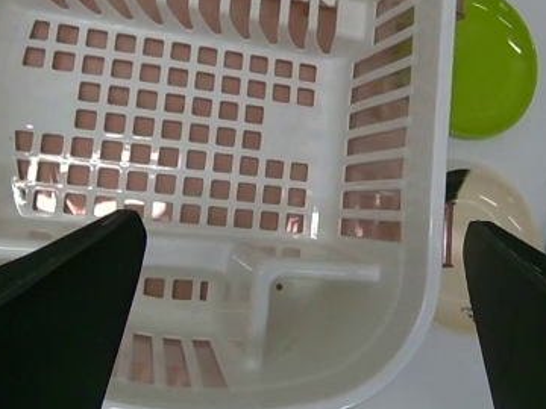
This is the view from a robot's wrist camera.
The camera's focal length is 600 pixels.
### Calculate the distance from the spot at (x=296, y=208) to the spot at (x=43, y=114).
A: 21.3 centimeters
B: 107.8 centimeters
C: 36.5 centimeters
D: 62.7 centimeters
A

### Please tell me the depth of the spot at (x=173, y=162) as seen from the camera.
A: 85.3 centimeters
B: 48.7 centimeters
B

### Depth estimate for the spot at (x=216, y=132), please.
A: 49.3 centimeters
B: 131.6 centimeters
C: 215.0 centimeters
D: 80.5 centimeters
A

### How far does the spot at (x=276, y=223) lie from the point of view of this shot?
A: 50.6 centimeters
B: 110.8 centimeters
A

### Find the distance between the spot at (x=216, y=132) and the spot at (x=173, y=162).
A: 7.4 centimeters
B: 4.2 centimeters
B

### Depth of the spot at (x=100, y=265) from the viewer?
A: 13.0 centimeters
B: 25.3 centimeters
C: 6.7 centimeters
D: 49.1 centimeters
A

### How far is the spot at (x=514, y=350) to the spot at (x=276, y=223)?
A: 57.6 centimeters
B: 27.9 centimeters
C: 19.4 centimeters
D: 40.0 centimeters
D

